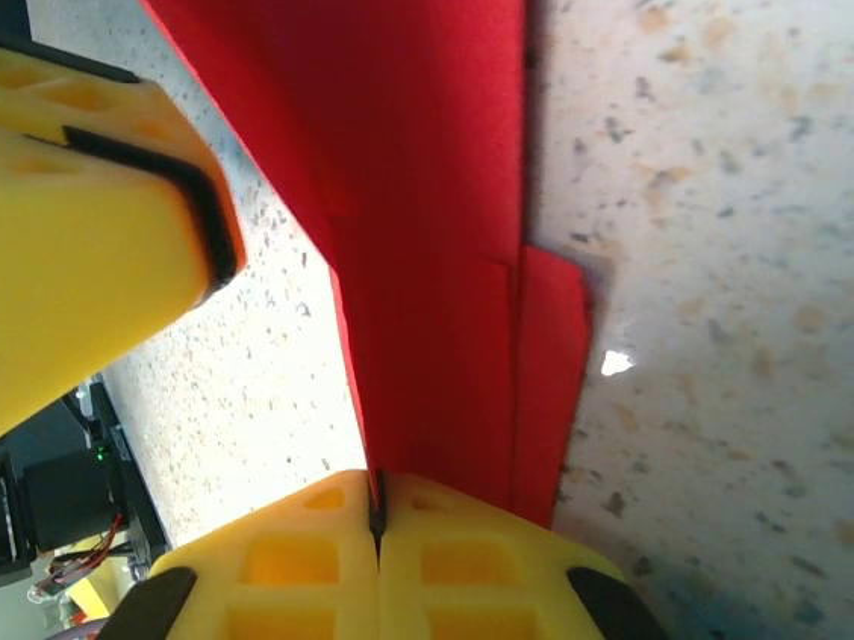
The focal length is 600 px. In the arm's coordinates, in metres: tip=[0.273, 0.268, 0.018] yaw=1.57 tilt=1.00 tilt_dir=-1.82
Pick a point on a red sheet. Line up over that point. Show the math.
Red sheet: pixel (355, 41)
Spot straight below the gripper: (440, 478)
Gap right in the picture ≈ -0.003 m
Gap up in the picture ≈ 0.068 m
Picture right, in the arm's axes = (cos(yaw), sin(yaw)) = (cos(1.57), sin(1.57)) = (0.001, 1.000)
Picture up, in the arm's axes = (-sin(yaw), cos(yaw)) = (-1.000, 0.001)
Move = gap right * picture right + gap up * picture up = -0.003 * (0.001, 1.000) + 0.068 * (-1.000, 0.001) = (-0.068, -0.003) m
Target = tip + move = (0.273, 0.268) + (-0.068, -0.003) = (0.205, 0.265) m
Distance to move = sqrt((-0.068)^2 + (-0.003)^2) = 0.068 m
Lined up already (within 0.02 m)? 0.068 >= 0.02, so no
